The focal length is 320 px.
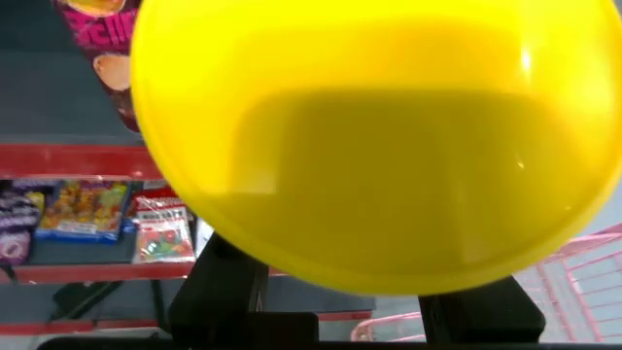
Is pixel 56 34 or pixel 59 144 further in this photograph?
pixel 56 34

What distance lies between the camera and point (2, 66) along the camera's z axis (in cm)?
38.4

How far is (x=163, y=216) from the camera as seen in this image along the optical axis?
2.290 feet

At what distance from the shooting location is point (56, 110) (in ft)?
1.16

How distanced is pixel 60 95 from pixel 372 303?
1.02 meters

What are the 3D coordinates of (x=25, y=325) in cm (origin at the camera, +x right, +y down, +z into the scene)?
(-83.8, 42.1, 92.6)

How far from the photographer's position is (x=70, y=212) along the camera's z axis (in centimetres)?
68.2

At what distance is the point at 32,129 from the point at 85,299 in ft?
2.75

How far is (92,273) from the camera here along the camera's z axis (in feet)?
2.22

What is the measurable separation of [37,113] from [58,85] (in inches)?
1.89

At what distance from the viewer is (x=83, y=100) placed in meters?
0.36

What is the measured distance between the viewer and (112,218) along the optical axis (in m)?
0.69

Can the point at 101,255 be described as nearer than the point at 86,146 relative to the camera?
No

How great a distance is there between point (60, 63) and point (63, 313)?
2.897 ft

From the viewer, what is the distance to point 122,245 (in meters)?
0.69

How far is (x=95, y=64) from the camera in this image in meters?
0.27

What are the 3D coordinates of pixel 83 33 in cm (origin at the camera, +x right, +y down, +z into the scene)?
(-17.6, -11.3, 24.0)

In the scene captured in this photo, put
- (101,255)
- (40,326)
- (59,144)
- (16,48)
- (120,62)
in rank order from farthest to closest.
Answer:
(40,326) → (101,255) → (16,48) → (59,144) → (120,62)

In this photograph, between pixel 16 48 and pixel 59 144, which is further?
pixel 16 48

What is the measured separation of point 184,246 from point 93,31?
53.7 centimetres

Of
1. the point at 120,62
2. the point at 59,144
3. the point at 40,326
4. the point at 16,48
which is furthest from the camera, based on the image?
the point at 40,326

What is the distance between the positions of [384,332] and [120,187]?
0.95 m

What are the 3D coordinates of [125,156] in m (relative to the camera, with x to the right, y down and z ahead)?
(-0.201, -0.026, 0.339)
